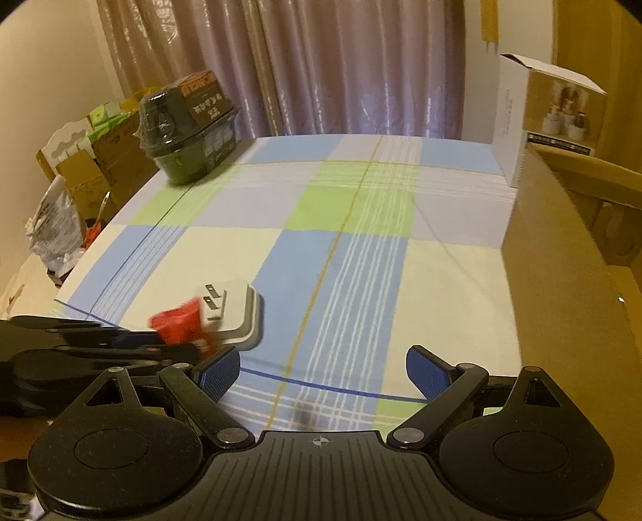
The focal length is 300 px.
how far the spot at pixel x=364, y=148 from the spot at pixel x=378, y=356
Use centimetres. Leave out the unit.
36.5
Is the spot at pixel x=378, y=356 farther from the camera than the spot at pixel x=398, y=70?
no
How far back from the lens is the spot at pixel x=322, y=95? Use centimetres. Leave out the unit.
118.6
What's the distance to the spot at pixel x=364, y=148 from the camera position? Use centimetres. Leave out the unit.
46.6
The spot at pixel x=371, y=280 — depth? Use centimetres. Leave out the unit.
28.2
